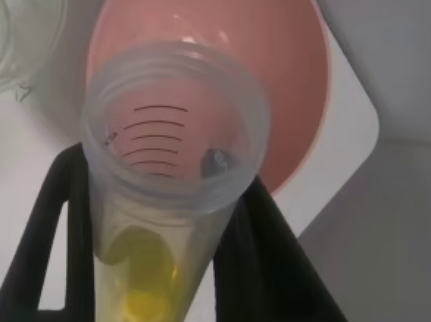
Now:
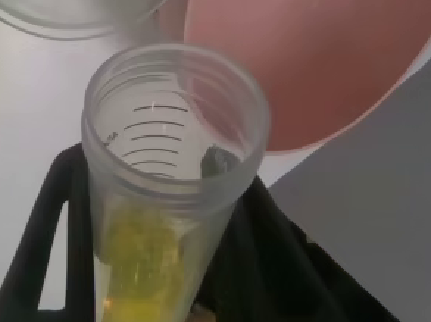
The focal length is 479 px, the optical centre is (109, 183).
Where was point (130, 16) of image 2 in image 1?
[73, 129]
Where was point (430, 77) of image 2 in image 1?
[383, 161]
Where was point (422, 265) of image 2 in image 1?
out of view
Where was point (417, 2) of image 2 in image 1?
[305, 78]
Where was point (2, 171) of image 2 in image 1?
out of view
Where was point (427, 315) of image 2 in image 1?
out of view
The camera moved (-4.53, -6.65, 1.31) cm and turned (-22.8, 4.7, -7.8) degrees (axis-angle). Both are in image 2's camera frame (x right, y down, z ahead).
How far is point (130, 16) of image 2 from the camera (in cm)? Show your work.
Same point in image 1: (73, 129)
Lens distortion: small
Without the rotation = (73, 129) rotated by (22.8, -4.7, 7.8) degrees = (48, -95)
Disparity in y = -95 - 16 = -111 px
Pixels from centre = -95 - 183 = -278 px
Depth = (focal length × move down - pixels from centre × move ahead) / disparity = (479 × (-6.65) - (-278) × 1.31) / (-111) = (-3185.35 - (-364.18)) / (-111) = -2821.17 / (-111) = 25.4 cm
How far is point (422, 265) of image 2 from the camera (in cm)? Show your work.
Same point in image 1: out of view, so can't triangulate
Depth ≈ 40.7 cm
